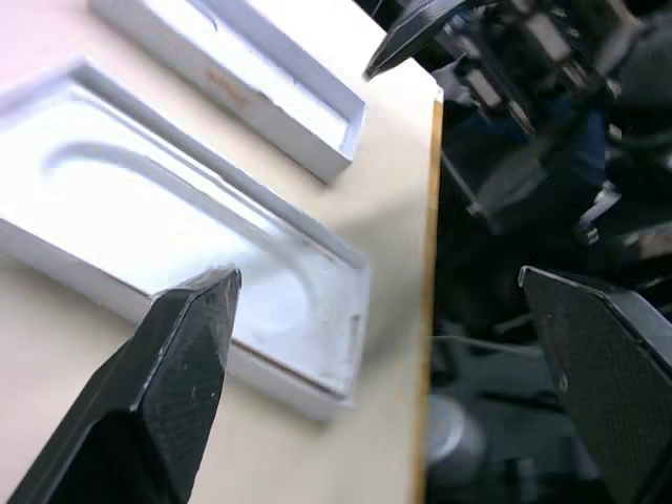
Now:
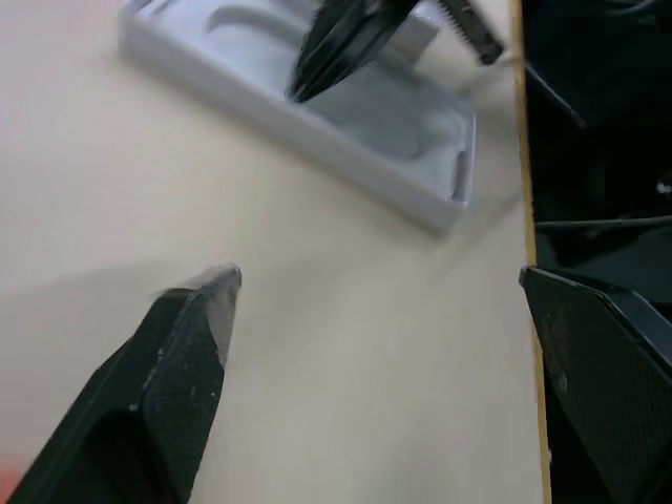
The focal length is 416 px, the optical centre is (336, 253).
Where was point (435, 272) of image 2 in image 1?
[263, 412]
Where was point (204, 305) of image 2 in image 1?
on the gripper
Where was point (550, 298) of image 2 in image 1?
on the gripper
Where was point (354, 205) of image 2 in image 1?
hidden
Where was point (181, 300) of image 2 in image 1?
on the gripper
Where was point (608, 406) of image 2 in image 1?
on the gripper
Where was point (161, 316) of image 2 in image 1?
on the gripper
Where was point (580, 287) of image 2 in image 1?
on the gripper
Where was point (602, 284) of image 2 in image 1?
on the gripper
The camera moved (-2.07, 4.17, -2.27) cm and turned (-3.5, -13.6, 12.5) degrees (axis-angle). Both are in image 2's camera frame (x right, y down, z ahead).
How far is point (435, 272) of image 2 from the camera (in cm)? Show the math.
Match in image 1: (263, 412)
Lens distortion: small
Corrected for the turn = (263, 412) rotated by (3.5, 13.6, -12.5) degrees = (395, 384)
Disparity in y = 384 - 272 = 112 px
Pixels from centre = 384 - 253 = 131 px
Depth = (focal length · move down - pixels from centre · move ahead) / disparity = (416 · 4.17 - 131 · (-2.27)) / 112 = (1734.72 - (-297.37)) / 112 = 2032.09 / 112 = 18.1 cm
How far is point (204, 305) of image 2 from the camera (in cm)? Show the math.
Match in image 1: it moves with the camera, so can't triangulate
Depth by eye ≈ 7.7 cm
